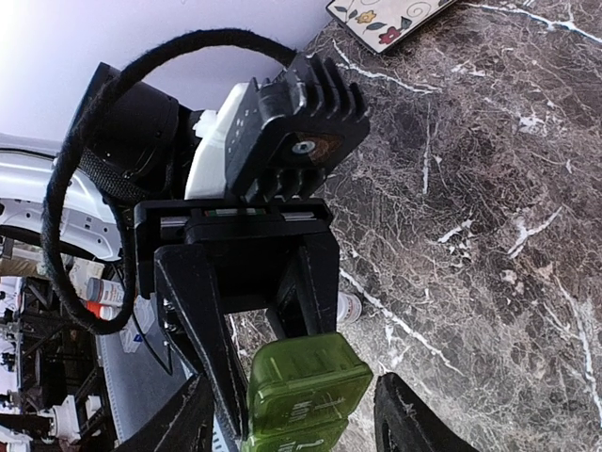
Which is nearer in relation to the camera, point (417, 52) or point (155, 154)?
point (155, 154)

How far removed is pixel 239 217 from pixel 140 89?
100mm

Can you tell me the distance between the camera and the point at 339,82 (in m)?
0.084

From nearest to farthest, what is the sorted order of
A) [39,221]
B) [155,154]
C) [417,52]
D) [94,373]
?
1. [155,154]
2. [39,221]
3. [417,52]
4. [94,373]

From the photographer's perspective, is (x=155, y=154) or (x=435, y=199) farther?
(x=435, y=199)

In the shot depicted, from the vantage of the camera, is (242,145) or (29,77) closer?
(242,145)

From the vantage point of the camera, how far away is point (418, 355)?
278 mm

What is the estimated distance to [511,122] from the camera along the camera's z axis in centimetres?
27.2

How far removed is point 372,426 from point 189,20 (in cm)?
62.8

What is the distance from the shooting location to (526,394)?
0.663ft

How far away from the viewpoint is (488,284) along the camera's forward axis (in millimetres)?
255

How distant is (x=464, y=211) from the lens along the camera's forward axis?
0.945 ft

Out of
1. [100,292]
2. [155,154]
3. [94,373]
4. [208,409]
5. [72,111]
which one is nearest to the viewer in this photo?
[208,409]

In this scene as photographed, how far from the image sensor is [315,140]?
9.2 cm

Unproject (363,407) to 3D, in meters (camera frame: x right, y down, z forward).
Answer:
(0.074, 0.187, 0.293)

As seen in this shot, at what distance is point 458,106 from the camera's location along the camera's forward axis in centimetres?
31.6

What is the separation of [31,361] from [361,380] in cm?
355.6

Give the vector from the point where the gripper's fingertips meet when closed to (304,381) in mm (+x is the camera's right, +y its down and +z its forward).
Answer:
(3, -5, -4)

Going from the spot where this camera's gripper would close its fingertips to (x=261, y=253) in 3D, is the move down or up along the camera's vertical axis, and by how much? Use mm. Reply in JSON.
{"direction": "up", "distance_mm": 39}

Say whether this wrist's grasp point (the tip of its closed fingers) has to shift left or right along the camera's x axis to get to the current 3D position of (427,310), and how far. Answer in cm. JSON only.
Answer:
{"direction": "right", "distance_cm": 13.0}

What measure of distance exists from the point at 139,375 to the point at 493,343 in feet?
2.061

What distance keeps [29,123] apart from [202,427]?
0.627m

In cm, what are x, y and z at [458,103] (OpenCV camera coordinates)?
(19.0, -14.1, 31.6)

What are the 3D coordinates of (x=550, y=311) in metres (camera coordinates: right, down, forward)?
(0.224, 0.073, 0.210)

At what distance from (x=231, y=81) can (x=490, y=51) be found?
0.432 metres

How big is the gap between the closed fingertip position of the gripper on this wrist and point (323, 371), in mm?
11

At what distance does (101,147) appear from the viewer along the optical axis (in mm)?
158
